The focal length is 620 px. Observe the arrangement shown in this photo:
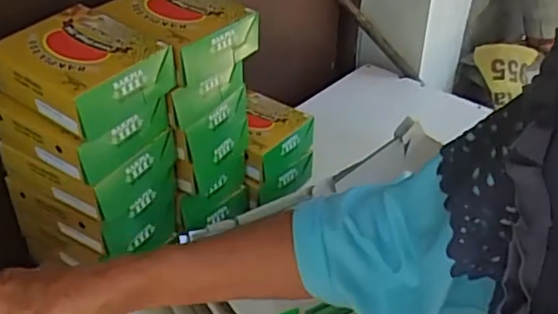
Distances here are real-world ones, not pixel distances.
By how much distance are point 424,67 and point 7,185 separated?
0.824 meters

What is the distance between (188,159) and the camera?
0.764m

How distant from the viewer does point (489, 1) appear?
4.623 feet

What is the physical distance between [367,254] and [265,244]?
0.072 m

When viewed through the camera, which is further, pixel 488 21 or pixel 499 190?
pixel 488 21

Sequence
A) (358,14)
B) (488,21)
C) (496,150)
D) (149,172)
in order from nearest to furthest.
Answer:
(496,150)
(149,172)
(358,14)
(488,21)

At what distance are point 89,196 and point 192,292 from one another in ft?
0.877

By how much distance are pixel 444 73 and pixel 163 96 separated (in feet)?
2.605

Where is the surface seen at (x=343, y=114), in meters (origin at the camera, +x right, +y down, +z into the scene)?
(0.120, -0.079, 1.152)

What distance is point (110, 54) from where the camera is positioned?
2.084 ft

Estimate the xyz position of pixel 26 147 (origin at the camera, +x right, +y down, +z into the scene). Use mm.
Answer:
(-276, -11, 678)

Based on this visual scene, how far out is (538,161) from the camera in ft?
0.937

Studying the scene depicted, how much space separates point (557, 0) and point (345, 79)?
0.494m

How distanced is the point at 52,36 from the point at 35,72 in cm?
6.4

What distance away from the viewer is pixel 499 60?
1.290 m

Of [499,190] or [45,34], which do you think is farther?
[45,34]

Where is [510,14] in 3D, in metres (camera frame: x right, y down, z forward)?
(0.568, -0.349, 1.510)

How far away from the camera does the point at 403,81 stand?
1.220 meters

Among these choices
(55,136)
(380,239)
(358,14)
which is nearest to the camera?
(380,239)

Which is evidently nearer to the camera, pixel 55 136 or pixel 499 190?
pixel 499 190

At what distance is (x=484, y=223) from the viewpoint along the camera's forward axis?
34.5cm

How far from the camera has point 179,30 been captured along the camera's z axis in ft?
2.266

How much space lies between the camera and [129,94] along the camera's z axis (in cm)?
62.6
